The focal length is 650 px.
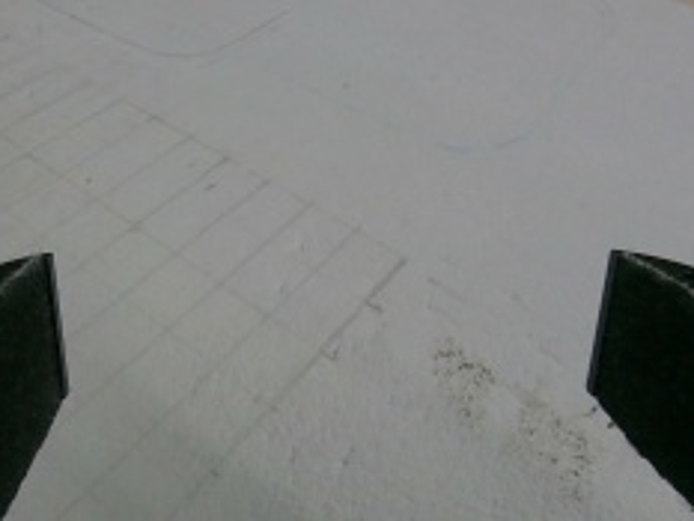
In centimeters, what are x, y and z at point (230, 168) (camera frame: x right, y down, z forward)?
(-4.4, -3.4, 23.7)

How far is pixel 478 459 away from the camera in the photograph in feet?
0.57

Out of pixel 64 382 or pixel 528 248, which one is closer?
pixel 64 382

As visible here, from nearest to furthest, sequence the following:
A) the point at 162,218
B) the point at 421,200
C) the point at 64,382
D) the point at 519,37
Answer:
the point at 64,382 < the point at 162,218 < the point at 421,200 < the point at 519,37

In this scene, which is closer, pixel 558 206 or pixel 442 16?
pixel 558 206

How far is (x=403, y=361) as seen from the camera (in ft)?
0.62

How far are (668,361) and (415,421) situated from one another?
0.10 m

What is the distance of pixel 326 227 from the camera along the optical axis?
8.78 inches

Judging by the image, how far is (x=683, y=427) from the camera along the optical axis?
0.09 meters

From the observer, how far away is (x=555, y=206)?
24.7 cm

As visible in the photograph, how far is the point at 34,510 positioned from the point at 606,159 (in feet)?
0.78

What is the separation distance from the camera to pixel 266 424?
0.559ft

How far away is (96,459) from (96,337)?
3.8 cm

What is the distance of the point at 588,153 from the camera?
0.888 feet

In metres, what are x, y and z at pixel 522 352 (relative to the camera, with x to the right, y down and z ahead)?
(0.051, 0.027, 0.199)

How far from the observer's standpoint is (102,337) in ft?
0.59

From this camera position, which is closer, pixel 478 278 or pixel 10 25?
pixel 478 278

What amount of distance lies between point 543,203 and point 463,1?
6.08 inches

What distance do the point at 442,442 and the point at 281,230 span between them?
0.09m

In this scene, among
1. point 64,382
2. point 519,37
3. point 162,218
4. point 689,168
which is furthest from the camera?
point 519,37

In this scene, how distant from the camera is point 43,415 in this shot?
91 mm

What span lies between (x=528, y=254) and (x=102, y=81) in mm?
185

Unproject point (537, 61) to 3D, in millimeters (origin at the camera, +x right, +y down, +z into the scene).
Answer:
(87, -93, 316)
